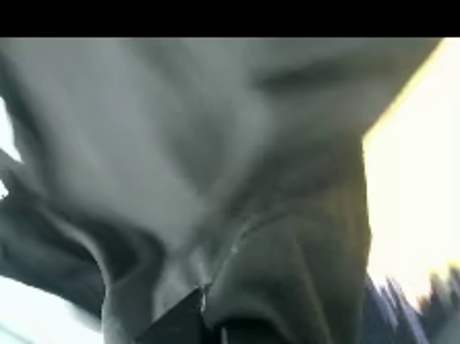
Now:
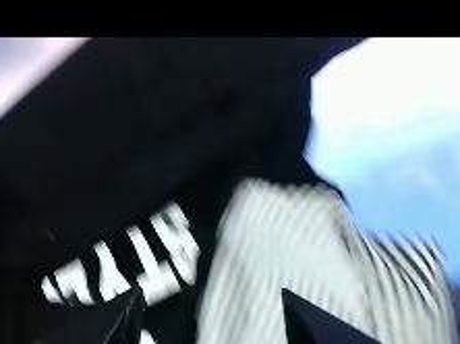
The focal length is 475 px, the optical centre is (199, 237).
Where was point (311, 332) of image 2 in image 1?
on the gripper
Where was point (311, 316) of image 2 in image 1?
on the gripper
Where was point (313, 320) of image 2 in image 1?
on the gripper
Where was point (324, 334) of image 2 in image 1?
on the gripper
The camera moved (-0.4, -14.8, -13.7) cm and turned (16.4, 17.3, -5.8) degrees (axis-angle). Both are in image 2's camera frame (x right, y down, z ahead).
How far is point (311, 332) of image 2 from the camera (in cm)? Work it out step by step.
Match in image 1: it moves with the camera, so can't triangulate
Depth ≈ 16.0 cm
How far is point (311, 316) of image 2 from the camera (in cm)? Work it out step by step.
Match in image 1: it moves with the camera, so can't triangulate
Depth ≈ 16.8 cm
